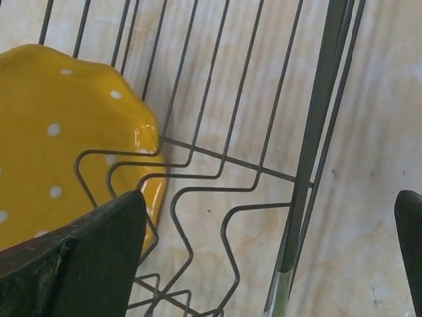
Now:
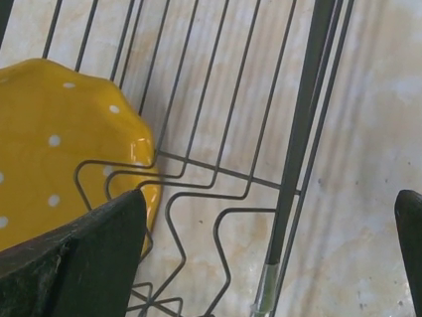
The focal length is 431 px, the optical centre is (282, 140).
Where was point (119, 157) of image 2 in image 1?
[123, 144]
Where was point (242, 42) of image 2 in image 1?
[250, 21]
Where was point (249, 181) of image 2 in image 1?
[259, 171]
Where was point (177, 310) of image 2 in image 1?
[185, 302]
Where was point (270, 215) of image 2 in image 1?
[281, 209]
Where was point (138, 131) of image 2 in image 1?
[142, 117]
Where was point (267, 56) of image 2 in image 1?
[277, 36]
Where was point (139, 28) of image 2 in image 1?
[141, 5]
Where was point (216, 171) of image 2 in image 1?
[224, 160]
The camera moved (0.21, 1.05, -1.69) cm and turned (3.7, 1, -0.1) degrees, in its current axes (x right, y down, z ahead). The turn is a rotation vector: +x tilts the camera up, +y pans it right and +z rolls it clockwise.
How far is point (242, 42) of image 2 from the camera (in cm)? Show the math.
In image 1: (250, 21)
Lens distortion: small
Corrected for the turn = (250, 21) rotated by (-3.7, -1, 0.1) degrees = (243, 50)
Shift in y = 50 - 42 = 8 px, too small to triangulate
Depth by eye ≈ 34.4 cm
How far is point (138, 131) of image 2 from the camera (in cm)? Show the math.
In image 1: (142, 117)
Lens distortion: small
Corrected for the turn = (142, 117) rotated by (-3.7, -1, 0.1) degrees = (134, 145)
Shift in y = 145 - 131 = 14 px
Pixels from centre = 145 - 140 = 5 px
Depth = (focal length × move down - pixels from centre × move ahead) / shift = (431 × 1.05 - 5 × (-1.69)) / 14 = (452.55 - (-8.45)) / 14 = 461 / 14 = 32.9 cm
